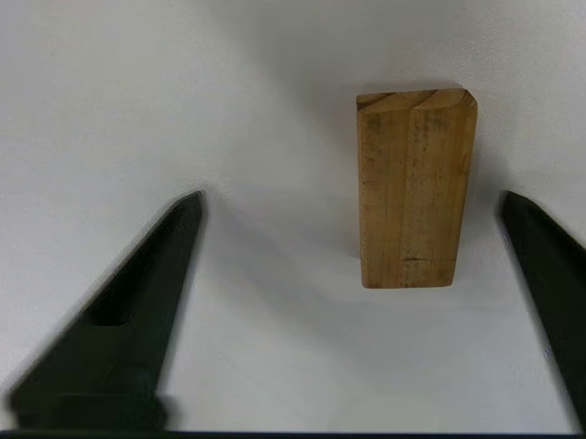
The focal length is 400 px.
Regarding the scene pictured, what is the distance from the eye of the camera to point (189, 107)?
0.374ft

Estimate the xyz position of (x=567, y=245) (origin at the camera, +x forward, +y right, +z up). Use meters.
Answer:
(0.093, 0.068, -0.006)

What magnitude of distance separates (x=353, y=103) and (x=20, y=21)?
91mm

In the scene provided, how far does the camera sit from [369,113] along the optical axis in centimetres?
9.5

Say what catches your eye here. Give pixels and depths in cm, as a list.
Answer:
- rectangular block [412, 189]: 10.3 cm

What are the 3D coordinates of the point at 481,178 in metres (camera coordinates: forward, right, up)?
(0.114, 0.056, 0.012)

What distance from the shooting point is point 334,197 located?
12.4 centimetres

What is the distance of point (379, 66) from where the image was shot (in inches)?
4.01

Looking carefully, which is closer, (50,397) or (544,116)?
(50,397)

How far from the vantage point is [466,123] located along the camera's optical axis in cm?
9.3

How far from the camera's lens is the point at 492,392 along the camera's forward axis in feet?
0.55

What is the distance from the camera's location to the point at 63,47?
0.11 m

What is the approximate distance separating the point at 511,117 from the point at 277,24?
0.221 ft

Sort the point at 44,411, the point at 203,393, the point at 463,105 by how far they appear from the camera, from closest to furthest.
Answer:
1. the point at 44,411
2. the point at 463,105
3. the point at 203,393

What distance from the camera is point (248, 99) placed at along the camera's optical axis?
11.1 centimetres

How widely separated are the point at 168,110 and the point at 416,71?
0.07 metres

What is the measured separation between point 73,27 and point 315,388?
0.16 m

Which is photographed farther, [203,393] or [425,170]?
[203,393]
